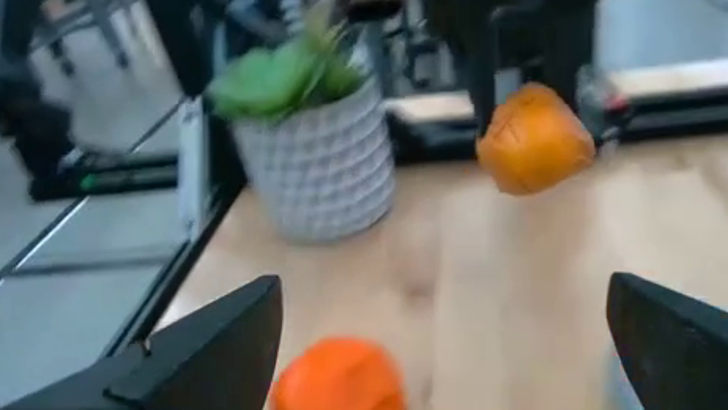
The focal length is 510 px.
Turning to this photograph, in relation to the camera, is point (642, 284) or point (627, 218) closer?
point (642, 284)

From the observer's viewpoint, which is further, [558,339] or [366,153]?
[366,153]

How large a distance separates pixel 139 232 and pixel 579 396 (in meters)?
2.23

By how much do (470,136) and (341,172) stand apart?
0.18 metres

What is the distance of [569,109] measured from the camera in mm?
233

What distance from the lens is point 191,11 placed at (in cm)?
50.6

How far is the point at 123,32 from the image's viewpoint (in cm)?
446.6

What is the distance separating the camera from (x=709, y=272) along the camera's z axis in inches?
13.68

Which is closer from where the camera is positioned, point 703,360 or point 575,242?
point 703,360

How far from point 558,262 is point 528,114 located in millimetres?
200

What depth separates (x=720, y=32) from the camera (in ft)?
8.79

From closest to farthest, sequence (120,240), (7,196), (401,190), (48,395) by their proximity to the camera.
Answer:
(48,395)
(401,190)
(120,240)
(7,196)

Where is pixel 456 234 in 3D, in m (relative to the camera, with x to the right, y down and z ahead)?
(0.082, 0.026, 0.448)

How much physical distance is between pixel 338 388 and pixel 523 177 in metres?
0.14

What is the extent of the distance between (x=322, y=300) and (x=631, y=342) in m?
0.34

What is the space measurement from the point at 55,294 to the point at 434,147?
195.0 cm

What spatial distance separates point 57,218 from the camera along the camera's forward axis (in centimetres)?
252.6

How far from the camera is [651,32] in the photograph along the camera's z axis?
9.477 ft

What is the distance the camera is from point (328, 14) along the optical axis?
45.1 centimetres

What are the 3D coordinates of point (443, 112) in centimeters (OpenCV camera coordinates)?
(10.0, -11.5, 63.2)

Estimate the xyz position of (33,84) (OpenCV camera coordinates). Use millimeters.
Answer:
(-378, -139, 616)

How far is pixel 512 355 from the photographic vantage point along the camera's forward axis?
0.33 metres

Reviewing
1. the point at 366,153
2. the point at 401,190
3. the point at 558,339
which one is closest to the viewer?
the point at 558,339
